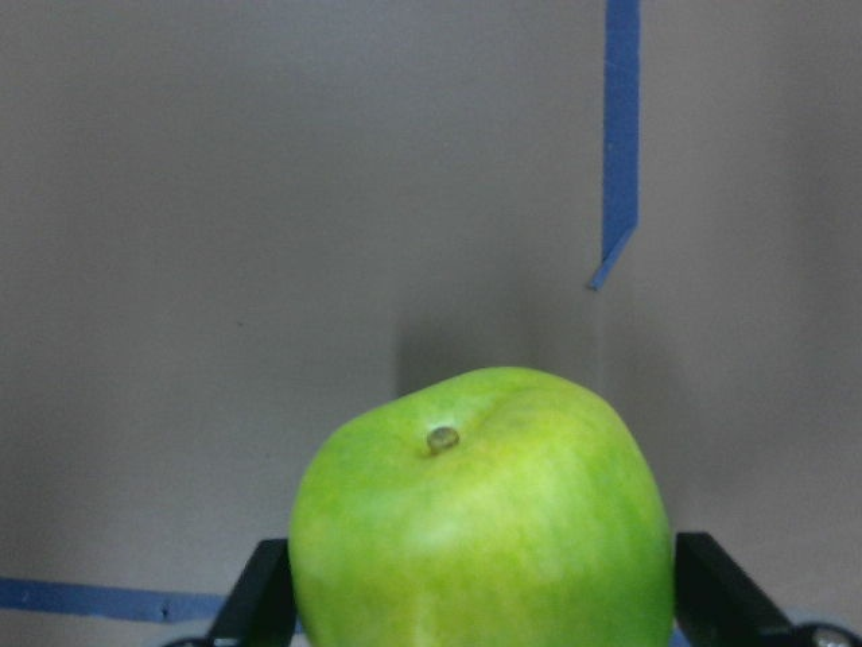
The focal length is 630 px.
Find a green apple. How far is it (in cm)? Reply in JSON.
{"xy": [482, 511], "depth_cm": 11.3}
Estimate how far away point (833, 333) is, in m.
0.169
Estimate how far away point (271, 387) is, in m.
0.193
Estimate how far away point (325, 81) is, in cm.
19.3
